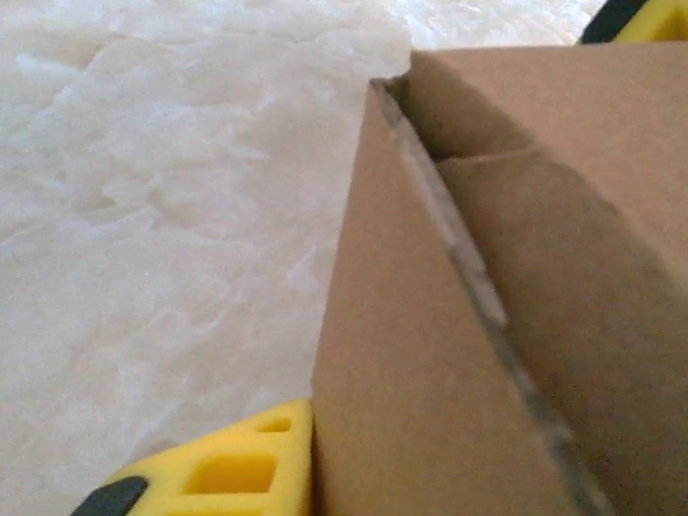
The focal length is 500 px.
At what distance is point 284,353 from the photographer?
185 millimetres

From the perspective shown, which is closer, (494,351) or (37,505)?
(494,351)

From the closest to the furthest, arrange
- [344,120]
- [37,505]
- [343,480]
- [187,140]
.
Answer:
[343,480] < [37,505] < [187,140] < [344,120]

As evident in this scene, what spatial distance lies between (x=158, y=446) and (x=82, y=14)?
0.204m

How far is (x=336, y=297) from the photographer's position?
7.4 cm

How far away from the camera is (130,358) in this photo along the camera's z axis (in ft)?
0.549

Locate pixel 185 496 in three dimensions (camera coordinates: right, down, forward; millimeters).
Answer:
(-19, 29, 61)

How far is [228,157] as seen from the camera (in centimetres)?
22.1

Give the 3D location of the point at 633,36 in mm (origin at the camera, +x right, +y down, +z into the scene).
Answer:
(47, -36, 79)

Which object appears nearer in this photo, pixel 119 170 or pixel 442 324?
pixel 442 324

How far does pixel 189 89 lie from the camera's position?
0.233 m

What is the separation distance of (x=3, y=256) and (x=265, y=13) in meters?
0.191

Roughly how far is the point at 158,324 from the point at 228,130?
3.86 inches

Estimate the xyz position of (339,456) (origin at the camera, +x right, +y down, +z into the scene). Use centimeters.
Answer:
(-0.1, 2.8, 7.1)

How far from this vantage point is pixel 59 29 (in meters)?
0.228

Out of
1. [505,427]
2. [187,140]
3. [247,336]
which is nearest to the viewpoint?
[505,427]

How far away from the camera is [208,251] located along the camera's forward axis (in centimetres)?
19.5

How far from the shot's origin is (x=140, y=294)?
17.9 centimetres

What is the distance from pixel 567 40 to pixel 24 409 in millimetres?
412

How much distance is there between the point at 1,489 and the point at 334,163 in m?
0.173

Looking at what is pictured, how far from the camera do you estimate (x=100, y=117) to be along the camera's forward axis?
0.690 ft

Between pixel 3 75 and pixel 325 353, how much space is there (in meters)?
0.208

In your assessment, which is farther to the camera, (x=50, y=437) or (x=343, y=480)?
(x=50, y=437)
